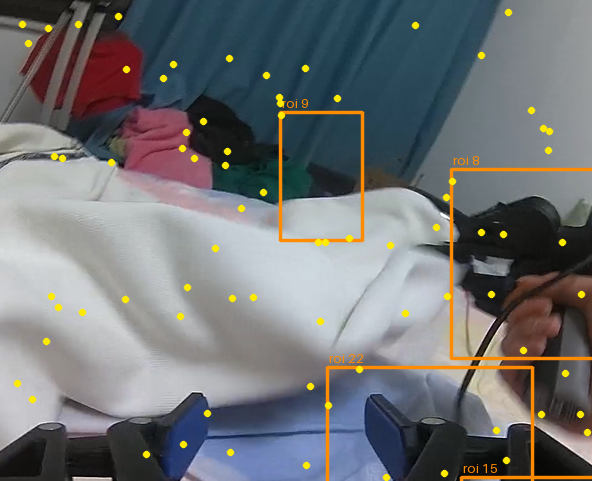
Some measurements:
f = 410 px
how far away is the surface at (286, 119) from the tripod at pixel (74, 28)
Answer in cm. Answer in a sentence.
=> The distance from the tripod at pixel (74, 28) to the surface at (286, 119) is 110 cm.
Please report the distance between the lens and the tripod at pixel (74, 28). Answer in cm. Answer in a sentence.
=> The tripod at pixel (74, 28) appears at a camera distance of 86 cm.
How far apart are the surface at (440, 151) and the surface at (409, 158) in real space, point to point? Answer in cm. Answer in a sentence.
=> A straight line from the surface at (440, 151) to the surface at (409, 158) would be 18 cm long.
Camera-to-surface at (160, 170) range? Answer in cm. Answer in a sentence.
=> The surface at (160, 170) is at a depth of 124 cm.
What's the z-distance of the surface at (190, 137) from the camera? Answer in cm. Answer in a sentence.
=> The surface at (190, 137) appears at a camera distance of 144 cm.
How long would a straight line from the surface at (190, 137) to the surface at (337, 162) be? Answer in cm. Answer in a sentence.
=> A string stretched from the surface at (190, 137) to the surface at (337, 162) would measure 84 cm.
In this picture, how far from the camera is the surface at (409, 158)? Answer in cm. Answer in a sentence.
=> In camera coordinates, the surface at (409, 158) has a depth of 224 cm.
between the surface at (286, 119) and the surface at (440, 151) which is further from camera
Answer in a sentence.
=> In terms of distance to the camera, between the surface at (286, 119) and the surface at (440, 151) the larger belongs to the surface at (440, 151).
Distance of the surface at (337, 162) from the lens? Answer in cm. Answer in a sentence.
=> The range from the camera to the surface at (337, 162) is 205 cm.
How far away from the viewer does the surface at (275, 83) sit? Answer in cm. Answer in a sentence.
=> The estimated depth of the surface at (275, 83) from the camera is 174 cm.
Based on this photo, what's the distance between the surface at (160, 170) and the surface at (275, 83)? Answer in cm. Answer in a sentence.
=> distance from the surface at (160, 170) to the surface at (275, 83) is roughly 76 cm
